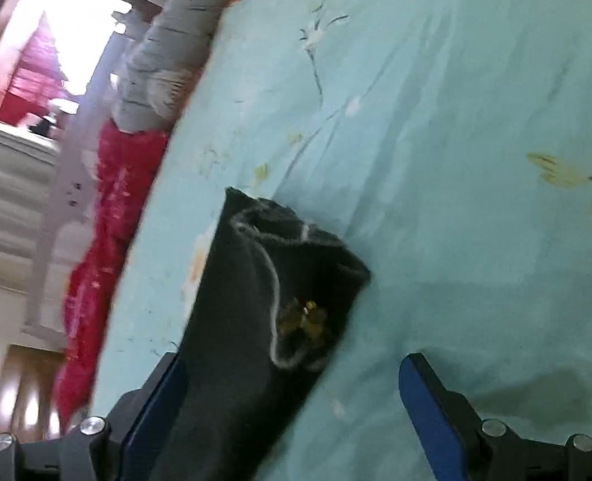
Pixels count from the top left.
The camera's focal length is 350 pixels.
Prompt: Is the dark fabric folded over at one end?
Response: Yes, it's folded over.

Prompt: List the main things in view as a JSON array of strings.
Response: ["dark folded cloth", "light blue-green sheet", "red cloth", "grey bundled fabric", "gripper fingers"]

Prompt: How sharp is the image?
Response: Somewhat soft and blurry

Prompt: Does the gap between the lens and the surface at <259, 182> exceed 120 mm? (yes/no)
Response: Yes

